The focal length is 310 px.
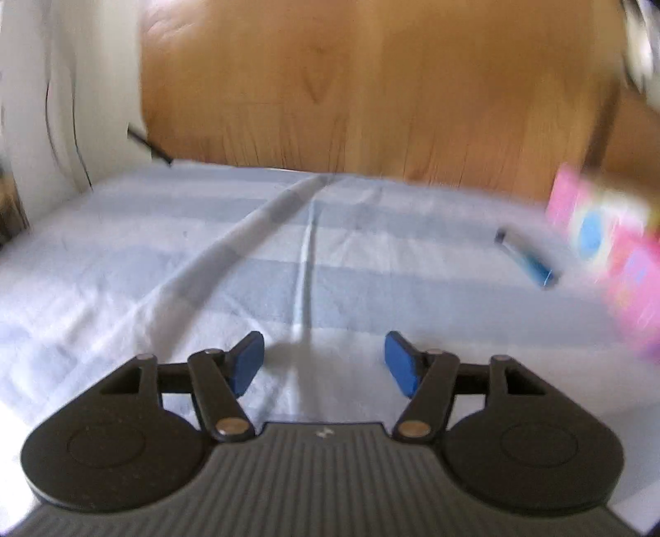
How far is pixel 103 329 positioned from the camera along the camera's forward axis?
0.168 metres

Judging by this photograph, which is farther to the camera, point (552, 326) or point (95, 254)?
point (95, 254)

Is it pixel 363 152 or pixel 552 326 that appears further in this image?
pixel 363 152

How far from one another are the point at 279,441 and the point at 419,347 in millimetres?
136

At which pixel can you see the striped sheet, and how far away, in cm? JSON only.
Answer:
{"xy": [248, 264], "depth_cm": 23.4}

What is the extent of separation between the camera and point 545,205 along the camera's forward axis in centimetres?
38.6

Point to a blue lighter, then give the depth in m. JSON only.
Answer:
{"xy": [527, 257], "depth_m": 0.252}

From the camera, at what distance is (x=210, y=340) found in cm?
17.0

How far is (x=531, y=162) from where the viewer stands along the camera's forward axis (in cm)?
37.2

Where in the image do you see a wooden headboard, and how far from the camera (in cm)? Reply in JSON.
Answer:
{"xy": [351, 91], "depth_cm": 34.1}

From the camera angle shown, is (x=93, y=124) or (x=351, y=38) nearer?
(x=351, y=38)

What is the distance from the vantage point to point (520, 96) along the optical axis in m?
0.313

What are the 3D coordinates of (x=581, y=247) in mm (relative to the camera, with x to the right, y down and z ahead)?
(289, -19, 252)

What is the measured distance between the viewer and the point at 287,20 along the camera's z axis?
28.9cm

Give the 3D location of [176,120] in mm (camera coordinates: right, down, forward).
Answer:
(-214, -212, 383)

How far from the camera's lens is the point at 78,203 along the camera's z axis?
13.17 inches

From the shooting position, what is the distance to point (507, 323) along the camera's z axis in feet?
0.613

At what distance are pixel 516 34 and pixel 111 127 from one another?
626 millimetres

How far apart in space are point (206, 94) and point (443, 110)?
1.051ft

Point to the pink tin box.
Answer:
[611,248]

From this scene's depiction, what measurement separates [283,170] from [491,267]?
0.983 ft
